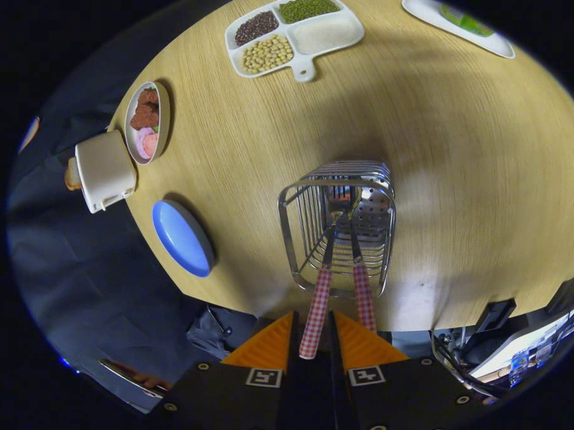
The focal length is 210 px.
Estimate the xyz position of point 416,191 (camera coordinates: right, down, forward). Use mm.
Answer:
(130, -30, 183)

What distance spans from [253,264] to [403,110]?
34.4 cm

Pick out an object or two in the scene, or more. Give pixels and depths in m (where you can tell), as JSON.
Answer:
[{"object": "blue plate", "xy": [182, 238], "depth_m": 0.435}, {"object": "desk", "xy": [472, 182], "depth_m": 0.145}, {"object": "wire holder", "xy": [342, 230]}, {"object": "checked handle", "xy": [315, 313]}]

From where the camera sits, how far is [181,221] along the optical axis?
0.399 m

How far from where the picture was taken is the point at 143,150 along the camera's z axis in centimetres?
35.2

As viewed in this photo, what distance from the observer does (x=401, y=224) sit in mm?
208

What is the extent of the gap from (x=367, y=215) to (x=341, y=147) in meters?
0.086

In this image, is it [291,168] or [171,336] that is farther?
[171,336]

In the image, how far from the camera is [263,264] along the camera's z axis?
0.347m

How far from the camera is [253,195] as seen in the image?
285 millimetres

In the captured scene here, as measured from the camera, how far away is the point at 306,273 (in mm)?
311

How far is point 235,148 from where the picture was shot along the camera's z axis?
0.865ft

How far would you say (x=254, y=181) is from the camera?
27.3 cm

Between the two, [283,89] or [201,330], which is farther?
[201,330]

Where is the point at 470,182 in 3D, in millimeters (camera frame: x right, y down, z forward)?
(179, -42, 147)

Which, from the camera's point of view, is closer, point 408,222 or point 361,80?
point 361,80

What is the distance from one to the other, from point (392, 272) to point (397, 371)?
21.5cm

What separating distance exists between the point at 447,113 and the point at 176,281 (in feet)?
2.940
